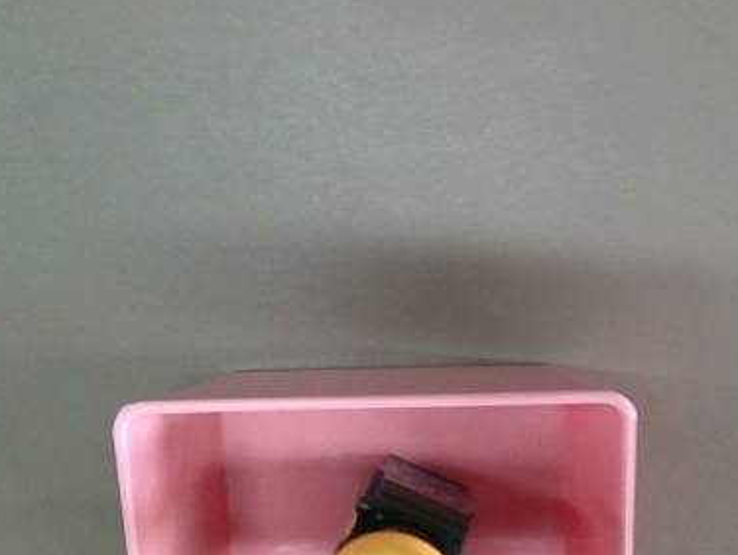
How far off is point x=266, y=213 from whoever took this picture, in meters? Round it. 0.28 meters
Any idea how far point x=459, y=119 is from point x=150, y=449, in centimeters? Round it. 15 centimeters
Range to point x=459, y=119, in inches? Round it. 11 inches
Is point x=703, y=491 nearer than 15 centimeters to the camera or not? nope
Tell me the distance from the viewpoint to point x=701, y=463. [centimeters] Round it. 27 centimeters
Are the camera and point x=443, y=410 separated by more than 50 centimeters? nope
